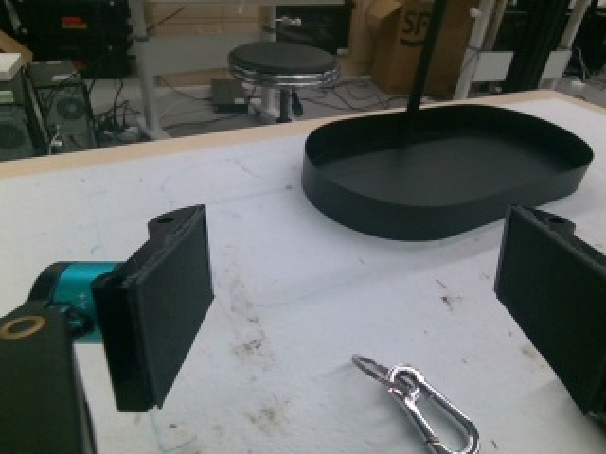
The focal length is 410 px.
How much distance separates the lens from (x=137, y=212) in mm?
291

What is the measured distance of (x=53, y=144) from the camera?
1.333m

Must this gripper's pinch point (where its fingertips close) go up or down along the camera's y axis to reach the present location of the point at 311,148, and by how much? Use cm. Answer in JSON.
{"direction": "up", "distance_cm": 7.4}

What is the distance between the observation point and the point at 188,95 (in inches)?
89.00

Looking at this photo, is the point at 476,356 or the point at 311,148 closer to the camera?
the point at 476,356

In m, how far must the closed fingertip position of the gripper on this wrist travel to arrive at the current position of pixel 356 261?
0.155

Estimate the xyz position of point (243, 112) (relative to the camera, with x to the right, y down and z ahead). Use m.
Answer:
(-0.304, -0.587, 2.110)

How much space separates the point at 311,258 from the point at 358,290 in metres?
0.039

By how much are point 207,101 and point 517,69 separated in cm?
150.6

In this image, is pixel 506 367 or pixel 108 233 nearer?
pixel 506 367

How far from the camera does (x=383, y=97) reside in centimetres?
251.7

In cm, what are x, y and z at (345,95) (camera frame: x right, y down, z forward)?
(26.2, -80.2, 248.7)

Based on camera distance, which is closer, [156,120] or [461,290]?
[461,290]

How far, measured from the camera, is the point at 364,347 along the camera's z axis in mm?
209

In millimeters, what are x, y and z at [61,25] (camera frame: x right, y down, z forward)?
(-1211, -1013, 2080)

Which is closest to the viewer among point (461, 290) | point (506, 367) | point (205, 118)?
point (506, 367)

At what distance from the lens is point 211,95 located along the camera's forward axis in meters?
2.259

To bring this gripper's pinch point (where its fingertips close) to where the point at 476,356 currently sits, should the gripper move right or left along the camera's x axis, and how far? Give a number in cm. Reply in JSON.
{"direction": "right", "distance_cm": 7.5}

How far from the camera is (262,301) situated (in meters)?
0.230

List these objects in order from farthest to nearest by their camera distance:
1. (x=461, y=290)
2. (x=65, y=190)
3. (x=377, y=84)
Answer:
1. (x=377, y=84)
2. (x=65, y=190)
3. (x=461, y=290)

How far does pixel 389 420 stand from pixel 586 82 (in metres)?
4.163

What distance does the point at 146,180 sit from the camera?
327 millimetres

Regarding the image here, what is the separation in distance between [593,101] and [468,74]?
1.427 meters

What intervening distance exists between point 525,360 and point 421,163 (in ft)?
0.737

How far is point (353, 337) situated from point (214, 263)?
0.314 ft

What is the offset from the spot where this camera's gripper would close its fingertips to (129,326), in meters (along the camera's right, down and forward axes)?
(-0.044, 0.010, -0.042)

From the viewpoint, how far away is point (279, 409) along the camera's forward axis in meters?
0.179
